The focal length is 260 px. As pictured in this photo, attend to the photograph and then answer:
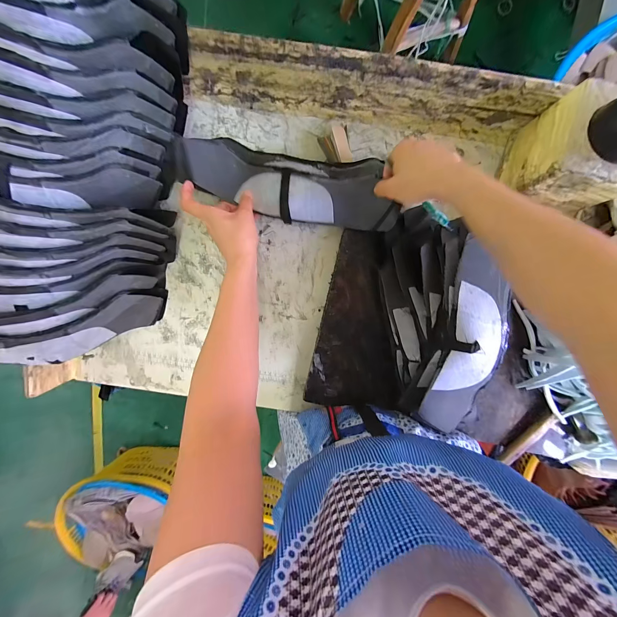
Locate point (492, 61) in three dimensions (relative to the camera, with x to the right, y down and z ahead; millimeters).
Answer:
(851, -1142, 1214)

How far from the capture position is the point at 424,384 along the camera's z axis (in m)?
0.38

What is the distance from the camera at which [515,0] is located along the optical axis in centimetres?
105.1

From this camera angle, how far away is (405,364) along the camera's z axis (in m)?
0.42

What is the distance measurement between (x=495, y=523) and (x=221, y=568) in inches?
7.34

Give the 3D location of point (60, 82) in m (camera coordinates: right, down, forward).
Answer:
(-0.305, -0.278, 0.322)

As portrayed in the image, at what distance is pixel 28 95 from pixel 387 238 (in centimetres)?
48.3

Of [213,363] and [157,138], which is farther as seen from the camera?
[157,138]

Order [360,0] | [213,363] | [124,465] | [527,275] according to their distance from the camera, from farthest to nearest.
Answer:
[124,465], [360,0], [213,363], [527,275]

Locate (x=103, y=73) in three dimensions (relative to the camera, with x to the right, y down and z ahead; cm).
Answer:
(-26.0, -29.7, 33.2)

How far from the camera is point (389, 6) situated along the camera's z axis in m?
0.93

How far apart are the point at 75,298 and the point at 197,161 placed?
27.5 centimetres

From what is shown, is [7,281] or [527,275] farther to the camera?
[7,281]

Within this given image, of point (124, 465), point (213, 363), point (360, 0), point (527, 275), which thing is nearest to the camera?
point (527, 275)

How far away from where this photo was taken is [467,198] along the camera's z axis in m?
0.27

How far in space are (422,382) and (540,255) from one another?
21.6 cm

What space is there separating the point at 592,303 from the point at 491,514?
0.571 ft

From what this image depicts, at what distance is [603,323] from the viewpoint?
19.6cm

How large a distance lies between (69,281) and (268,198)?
1.032ft

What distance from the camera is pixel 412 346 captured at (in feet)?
1.28

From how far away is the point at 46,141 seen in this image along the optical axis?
0.33 metres

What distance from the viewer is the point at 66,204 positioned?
35.9cm

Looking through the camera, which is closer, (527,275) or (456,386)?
(527,275)
